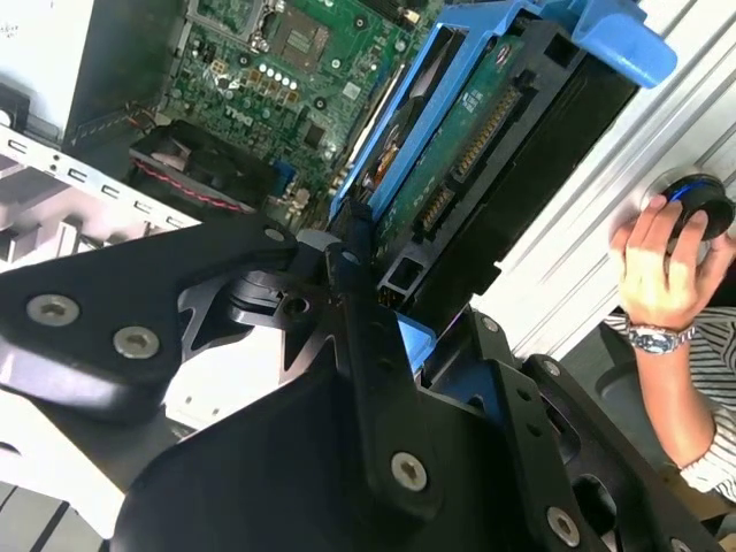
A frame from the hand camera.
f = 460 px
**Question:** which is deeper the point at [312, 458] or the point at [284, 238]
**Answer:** Seen from the camera, of the point at [312, 458] and the point at [284, 238] the further one is the point at [284, 238].

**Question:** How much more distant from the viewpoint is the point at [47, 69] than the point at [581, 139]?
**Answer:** In this image, the point at [47, 69] is behind the point at [581, 139] by roughly 17.2 cm.

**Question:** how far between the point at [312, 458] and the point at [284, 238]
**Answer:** The actual distance between the point at [312, 458] and the point at [284, 238] is close to 6.0 cm.

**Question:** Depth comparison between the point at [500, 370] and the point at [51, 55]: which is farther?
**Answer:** As for the point at [500, 370] and the point at [51, 55], the farther away is the point at [51, 55].

